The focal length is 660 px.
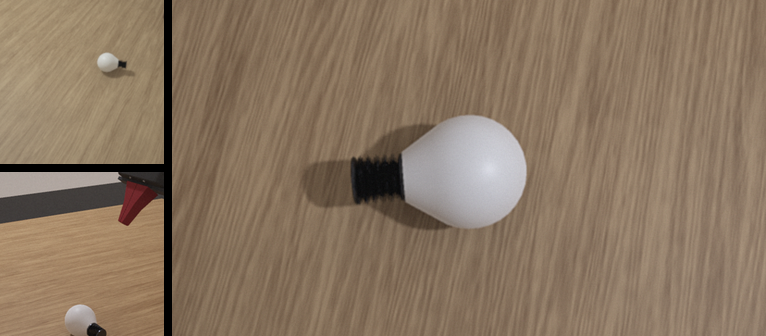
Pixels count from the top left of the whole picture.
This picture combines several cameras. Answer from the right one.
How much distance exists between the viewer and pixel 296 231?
0.361 m

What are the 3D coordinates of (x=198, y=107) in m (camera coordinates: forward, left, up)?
(0.372, 0.153, 0.035)

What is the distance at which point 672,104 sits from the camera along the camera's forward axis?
389 millimetres

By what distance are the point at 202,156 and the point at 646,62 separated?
262 millimetres

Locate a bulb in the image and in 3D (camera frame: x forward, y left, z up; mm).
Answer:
(450, 173), at (316, 9, -3)

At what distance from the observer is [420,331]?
0.355m

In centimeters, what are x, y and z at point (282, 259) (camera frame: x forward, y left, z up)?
(35.8, 10.1, -5.0)

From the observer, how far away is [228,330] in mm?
349

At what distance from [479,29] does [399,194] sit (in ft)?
0.385

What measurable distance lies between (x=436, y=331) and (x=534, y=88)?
14.9 centimetres

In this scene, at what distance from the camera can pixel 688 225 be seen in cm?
37.5

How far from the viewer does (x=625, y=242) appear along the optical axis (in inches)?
14.62

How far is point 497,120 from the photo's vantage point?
381mm

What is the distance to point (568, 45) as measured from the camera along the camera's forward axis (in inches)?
15.45
